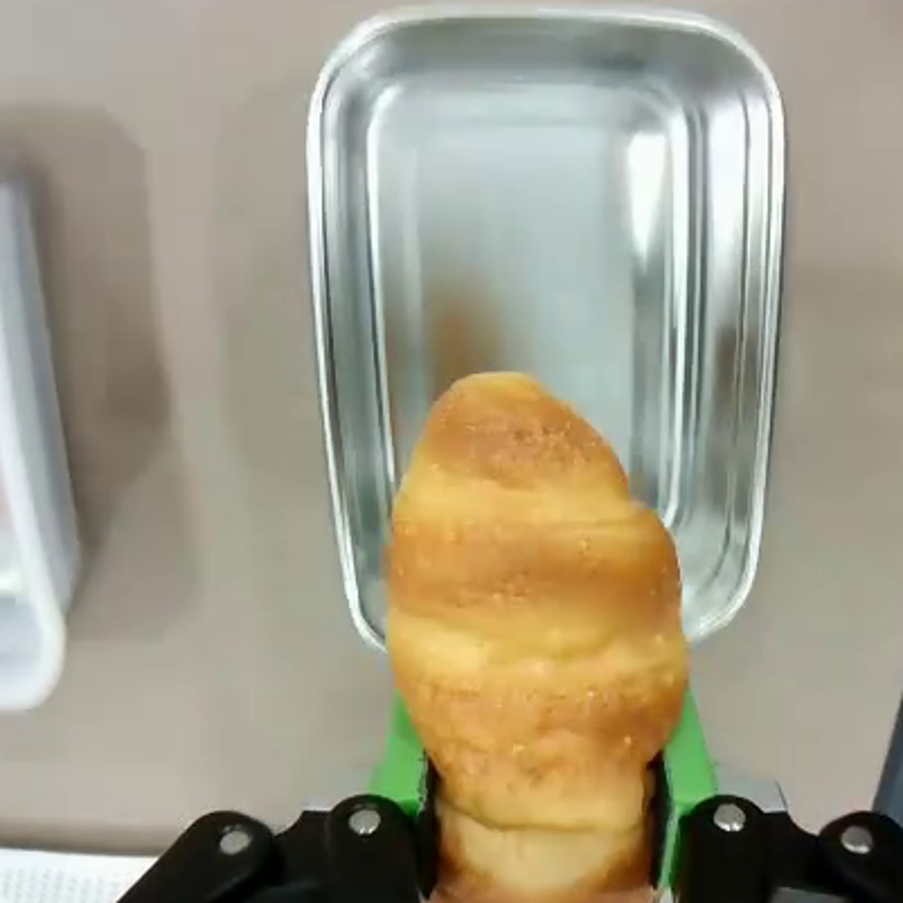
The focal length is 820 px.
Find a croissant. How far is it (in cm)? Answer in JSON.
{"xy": [534, 591], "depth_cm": 10.7}
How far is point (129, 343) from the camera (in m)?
0.25
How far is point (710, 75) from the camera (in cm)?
21.4
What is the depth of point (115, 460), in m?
0.26
